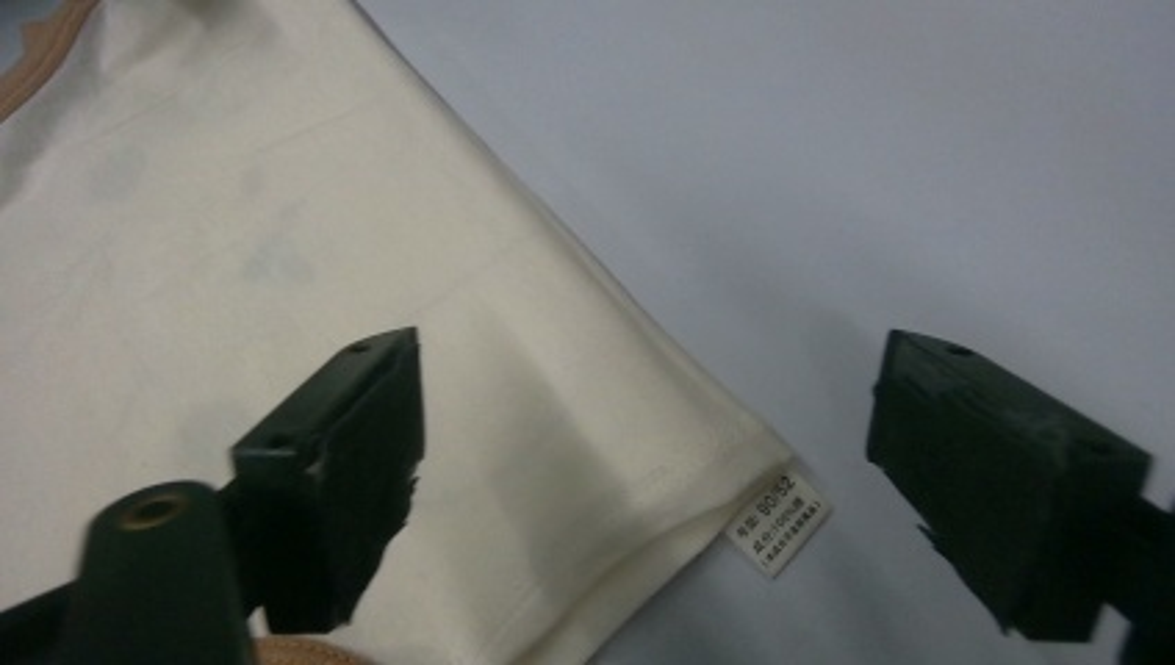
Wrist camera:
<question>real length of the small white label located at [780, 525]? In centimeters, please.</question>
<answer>A ruler laid along the small white label located at [780, 525] would read about 1.9 cm.</answer>
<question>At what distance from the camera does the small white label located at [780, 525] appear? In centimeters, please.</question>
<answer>The small white label located at [780, 525] lies at roughly 11.9 cm from the camera.</answer>
